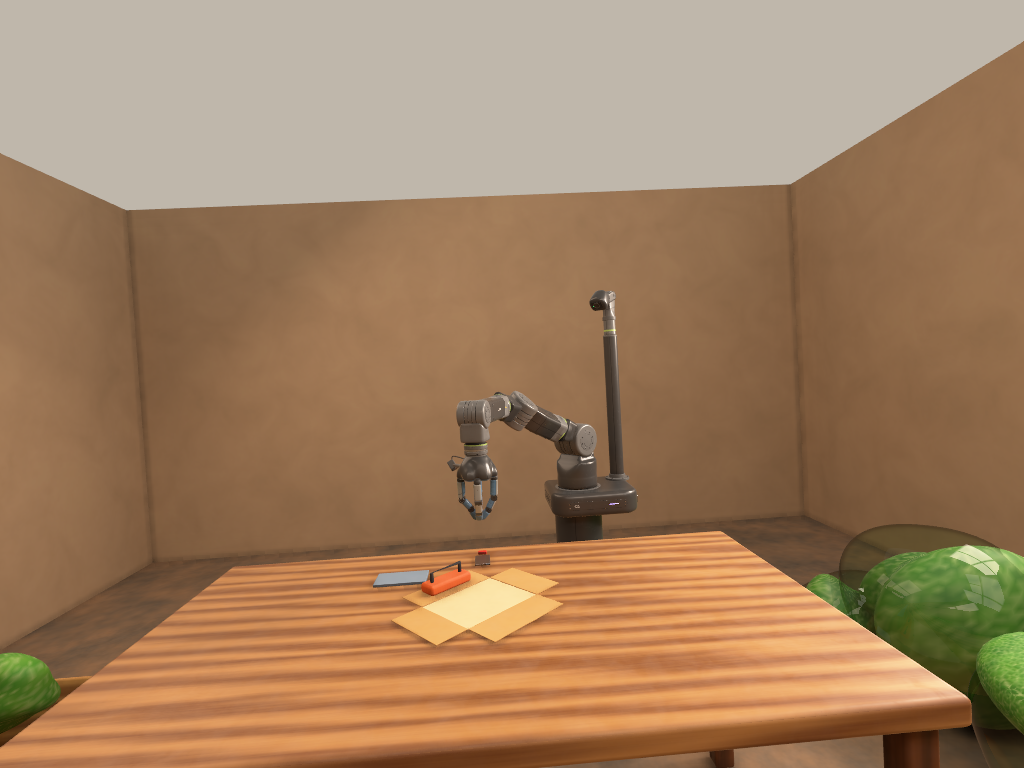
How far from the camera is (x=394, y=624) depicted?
1.174 meters

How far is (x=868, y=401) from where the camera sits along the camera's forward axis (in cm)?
337.8

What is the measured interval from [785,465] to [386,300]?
335.5 cm

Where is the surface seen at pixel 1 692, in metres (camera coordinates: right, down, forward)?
(-1.219, 0.736, 1.248)

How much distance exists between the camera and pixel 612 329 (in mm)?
1946

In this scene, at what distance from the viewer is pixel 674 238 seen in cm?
403.6

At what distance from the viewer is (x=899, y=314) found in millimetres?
3088

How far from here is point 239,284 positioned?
12.703 feet

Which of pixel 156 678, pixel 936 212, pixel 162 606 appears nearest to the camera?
pixel 156 678

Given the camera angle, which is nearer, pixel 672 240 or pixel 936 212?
pixel 936 212

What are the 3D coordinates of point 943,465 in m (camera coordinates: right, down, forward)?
(2.349, 0.444, 2.848)

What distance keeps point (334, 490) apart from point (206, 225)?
2.172 m

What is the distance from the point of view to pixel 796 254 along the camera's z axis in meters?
4.051

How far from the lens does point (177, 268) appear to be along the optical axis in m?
3.846

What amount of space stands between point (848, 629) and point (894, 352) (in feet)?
8.986

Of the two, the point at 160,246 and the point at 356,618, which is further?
the point at 160,246

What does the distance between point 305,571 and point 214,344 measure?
2.954m

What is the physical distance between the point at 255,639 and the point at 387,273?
3135mm

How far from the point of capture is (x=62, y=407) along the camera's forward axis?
314.0 cm

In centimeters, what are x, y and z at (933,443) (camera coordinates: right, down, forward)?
(234.0, 33.0, 290.3)

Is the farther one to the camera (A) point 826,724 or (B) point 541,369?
(B) point 541,369

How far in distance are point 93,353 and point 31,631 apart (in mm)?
1651

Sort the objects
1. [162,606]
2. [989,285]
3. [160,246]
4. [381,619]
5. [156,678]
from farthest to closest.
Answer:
[160,246], [162,606], [989,285], [381,619], [156,678]
